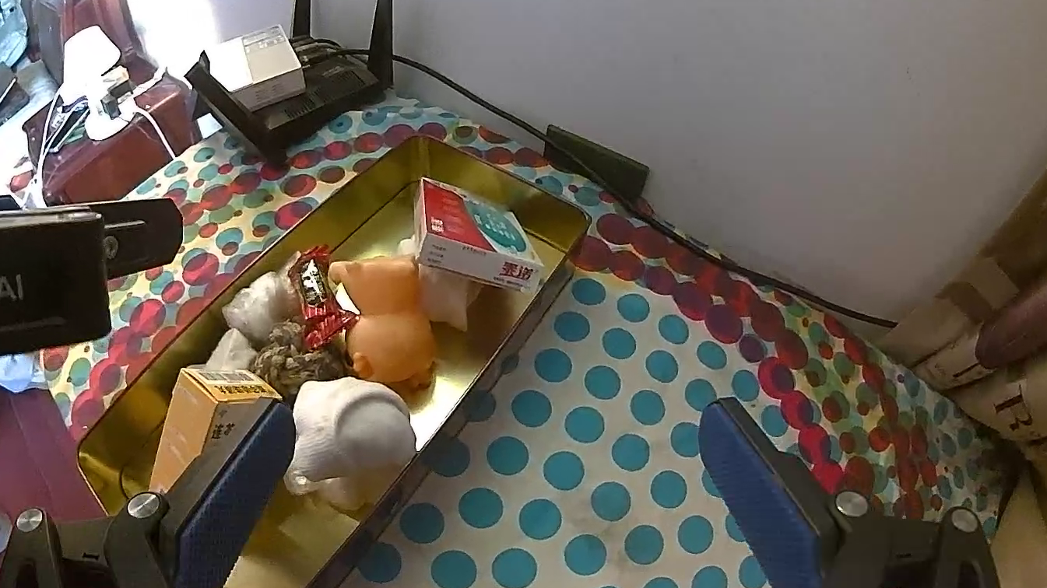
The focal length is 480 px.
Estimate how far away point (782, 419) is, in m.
0.28
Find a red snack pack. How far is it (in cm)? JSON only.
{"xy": [327, 319], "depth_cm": 24.7}
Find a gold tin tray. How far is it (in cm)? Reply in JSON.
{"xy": [301, 551], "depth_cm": 21.4}
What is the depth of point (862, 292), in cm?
32.0
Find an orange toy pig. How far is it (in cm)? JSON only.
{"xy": [391, 347], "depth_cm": 25.0}
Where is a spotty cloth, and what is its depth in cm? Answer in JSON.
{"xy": [569, 586], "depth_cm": 21.8}
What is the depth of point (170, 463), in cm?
17.6
